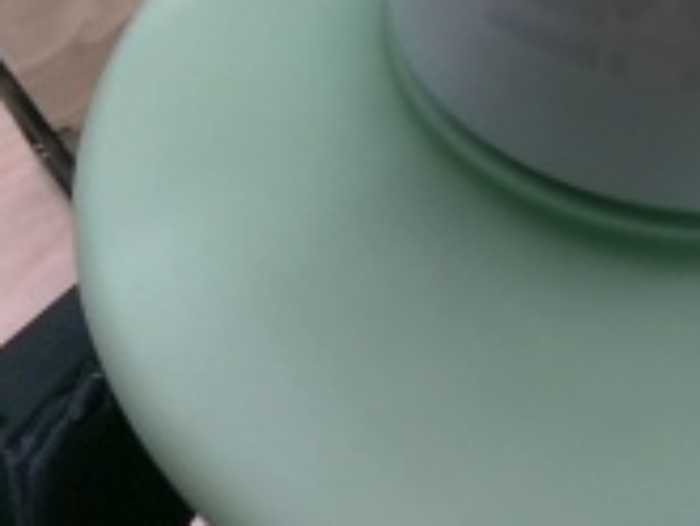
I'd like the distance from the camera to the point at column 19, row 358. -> 3.1 inches
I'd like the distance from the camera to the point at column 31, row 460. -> 2.8 inches
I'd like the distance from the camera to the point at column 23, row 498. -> 2.8 inches
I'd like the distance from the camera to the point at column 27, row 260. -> 11.6 inches
